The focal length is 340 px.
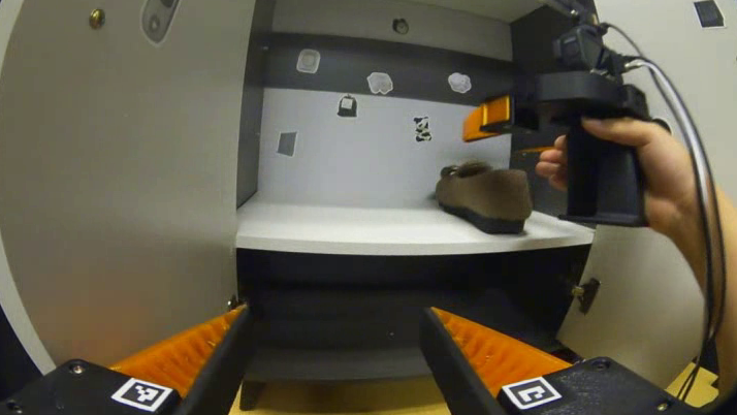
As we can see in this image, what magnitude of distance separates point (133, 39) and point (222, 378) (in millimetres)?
153

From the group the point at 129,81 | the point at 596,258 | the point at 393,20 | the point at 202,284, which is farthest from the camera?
the point at 393,20

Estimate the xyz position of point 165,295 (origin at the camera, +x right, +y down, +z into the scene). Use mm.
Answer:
(-112, 61, 156)

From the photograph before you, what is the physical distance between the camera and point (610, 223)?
219mm

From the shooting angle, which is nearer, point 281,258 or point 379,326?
point 379,326

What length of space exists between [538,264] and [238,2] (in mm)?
599

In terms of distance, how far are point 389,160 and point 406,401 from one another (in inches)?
19.08

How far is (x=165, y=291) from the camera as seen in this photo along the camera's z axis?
0.16 meters

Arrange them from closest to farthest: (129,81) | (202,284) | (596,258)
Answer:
(129,81) < (202,284) < (596,258)

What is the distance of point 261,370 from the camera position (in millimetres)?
347

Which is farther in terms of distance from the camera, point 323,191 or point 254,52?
point 323,191

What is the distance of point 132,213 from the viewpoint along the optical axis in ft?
0.39

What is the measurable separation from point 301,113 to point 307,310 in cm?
38.5

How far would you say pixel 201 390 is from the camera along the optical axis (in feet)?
0.27

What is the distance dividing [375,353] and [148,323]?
1.143ft

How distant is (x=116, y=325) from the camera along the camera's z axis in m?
0.10

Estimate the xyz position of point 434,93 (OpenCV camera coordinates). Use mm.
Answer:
(130, -243, 587)

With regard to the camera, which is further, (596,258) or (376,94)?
(376,94)

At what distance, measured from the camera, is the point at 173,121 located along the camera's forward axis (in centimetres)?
14.7

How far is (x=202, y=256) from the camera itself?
0.22 meters

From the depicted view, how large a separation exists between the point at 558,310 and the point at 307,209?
1.463 feet

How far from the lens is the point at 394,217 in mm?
474

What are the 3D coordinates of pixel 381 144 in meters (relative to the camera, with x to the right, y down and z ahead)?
(0.025, -0.132, 0.599)
